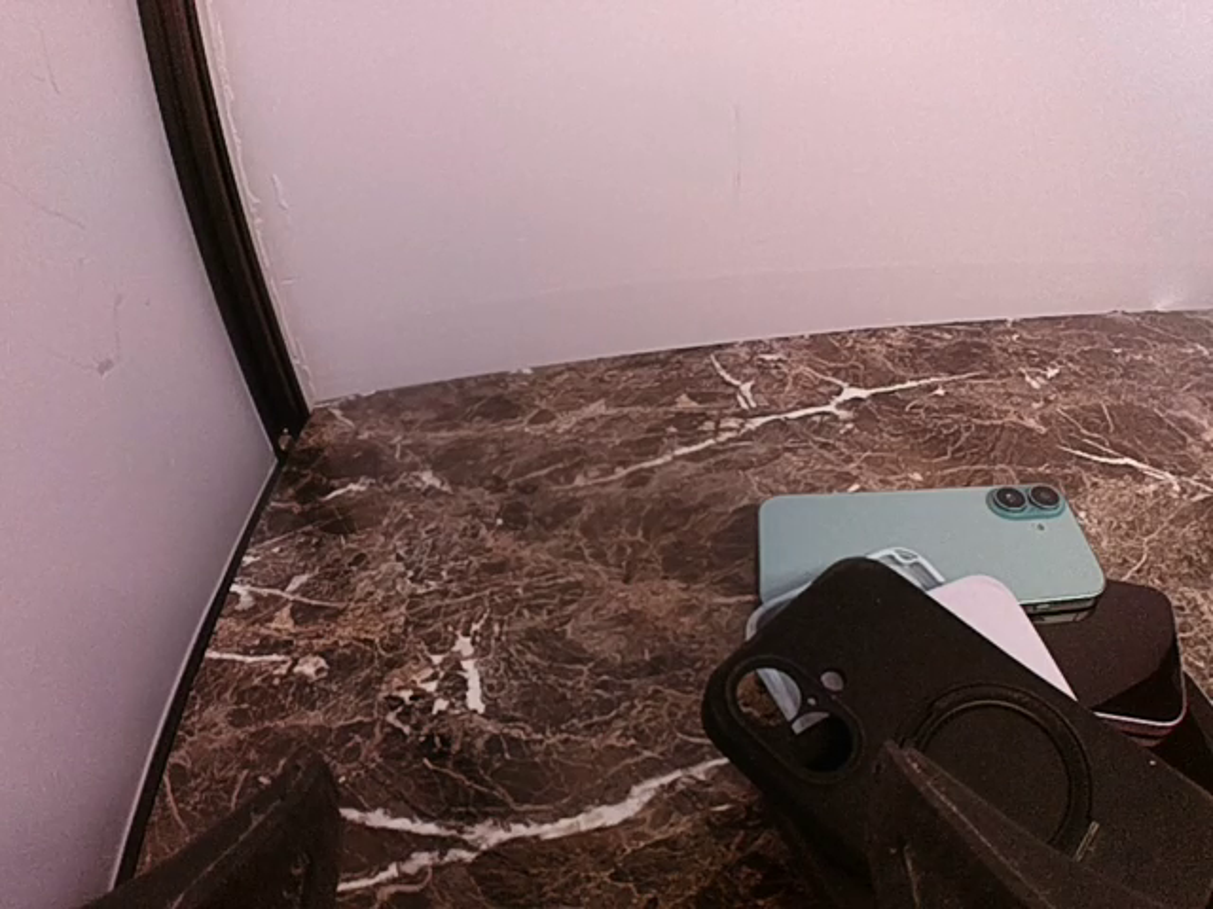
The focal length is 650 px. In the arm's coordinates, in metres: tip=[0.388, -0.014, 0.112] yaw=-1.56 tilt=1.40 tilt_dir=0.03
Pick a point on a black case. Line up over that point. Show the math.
Black case: pixel (933, 690)
Spot straight below the gripper: below the picture
Gap right in the picture ≈ 0.082 m
Gap up in the picture ≈ 0.042 m
Picture right, in the arm's axes = (cos(yaw), sin(yaw)) = (cos(-1.56), sin(-1.56)) = (0.011, -1.000)
Picture up, in the arm's axes = (-sin(yaw), cos(yaw)) = (1.000, 0.011)
Move = gap right × picture right + gap up × picture up = 0.082 × (0.011, -1.000) + 0.042 × (1.000, 0.011) = (0.043, -0.082) m
Target = tip + move = (0.388, -0.014) + (0.043, -0.082) = (0.431, -0.096) m
Distance to move = √(0.043² + (-0.082)²) = 0.093 m
Lined up before the move (within 0.02 m)? 0.093 ≥ 0.02, so no
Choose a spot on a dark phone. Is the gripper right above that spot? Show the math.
Dark phone: pixel (1119, 654)
Spot straight below the gripper: below the picture
Gap right in the picture ≈ 0.188 m
Gap up in the picture ≈ 0.064 m
Picture right, in the arm's axes = (cos(yaw), sin(yaw)) = (cos(-1.56), sin(-1.56)) = (0.011, -1.000)
Picture up, in the arm's axes = (-sin(yaw), cos(yaw)) = (1.000, 0.011)
Move = gap right × picture right + gap up × picture up = 0.188 × (0.011, -1.000) + 0.064 × (1.000, 0.011) = (0.066, -0.187) m
Target = tip + move = (0.388, -0.014) + (0.066, -0.187) = (0.454, -0.201) m
Distance to move = √(0.066² + (-0.187)²) = 0.198 m
Lined up (within 0.02 m)? 0.198 ≥ 0.02, so no
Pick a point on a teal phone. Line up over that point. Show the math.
Teal phone: pixel (1016, 534)
Spot straight below the gripper: below the picture
Gap right in the picture ≈ 0.166 m
Gap up in the picture ≈ 0.126 m
Picture right, in the arm's axes = (cos(yaw), sin(yaw)) = (cos(-1.56), sin(-1.56)) = (0.011, -1.000)
Picture up, in the arm's axes = (-sin(yaw), cos(yaw)) = (1.000, 0.011)
Move = gap right × picture right + gap up × picture up = 0.166 × (0.011, -1.000) + 0.126 × (1.000, 0.011) = (0.128, -0.165) m
Target = tip + move = (0.388, -0.014) + (0.128, -0.165) = (0.516, -0.179) m
Distance to move = √(0.128² + (-0.165)²) = 0.209 m
Lined up before the move (within 0.02 m)? 0.209 ≥ 0.02, so no
